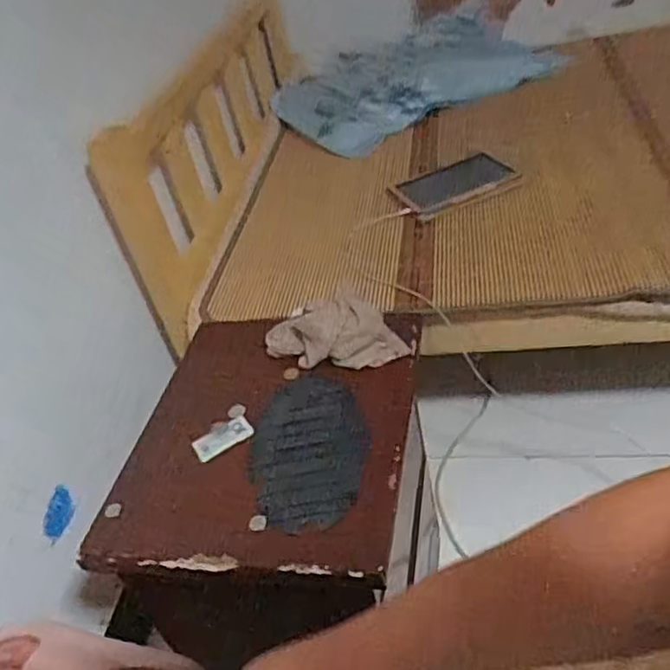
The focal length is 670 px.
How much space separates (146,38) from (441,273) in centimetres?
62.7

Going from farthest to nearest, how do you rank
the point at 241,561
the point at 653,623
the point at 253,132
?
the point at 253,132
the point at 241,561
the point at 653,623

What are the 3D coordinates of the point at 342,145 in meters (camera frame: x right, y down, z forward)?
(0.017, -0.428, 1.512)

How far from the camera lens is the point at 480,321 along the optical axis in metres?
1.04

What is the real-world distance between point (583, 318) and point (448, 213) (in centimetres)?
30.5

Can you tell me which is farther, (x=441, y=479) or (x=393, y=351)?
(x=441, y=479)

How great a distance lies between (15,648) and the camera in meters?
0.68

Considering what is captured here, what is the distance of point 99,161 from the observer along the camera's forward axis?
1.00 metres

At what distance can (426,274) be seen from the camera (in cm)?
119.2

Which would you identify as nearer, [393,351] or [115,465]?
[393,351]

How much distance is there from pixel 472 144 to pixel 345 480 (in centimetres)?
78.5

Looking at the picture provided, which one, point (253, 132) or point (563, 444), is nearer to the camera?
point (563, 444)

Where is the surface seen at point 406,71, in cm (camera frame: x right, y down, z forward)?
(15.7, -58.0, 146.8)

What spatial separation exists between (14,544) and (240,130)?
0.93m

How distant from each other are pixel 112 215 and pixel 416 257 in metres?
0.52

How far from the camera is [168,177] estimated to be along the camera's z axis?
1222 millimetres

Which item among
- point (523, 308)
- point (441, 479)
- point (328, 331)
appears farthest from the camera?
point (441, 479)

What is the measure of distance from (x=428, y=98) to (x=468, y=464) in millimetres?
825

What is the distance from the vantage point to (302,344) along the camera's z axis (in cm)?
82.8

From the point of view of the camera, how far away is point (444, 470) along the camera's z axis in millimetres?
1197

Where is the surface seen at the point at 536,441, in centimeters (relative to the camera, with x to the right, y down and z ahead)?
(37.4, 19.7, 124.1)

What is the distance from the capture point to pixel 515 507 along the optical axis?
119.4 cm

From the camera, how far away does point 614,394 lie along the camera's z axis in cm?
126.9
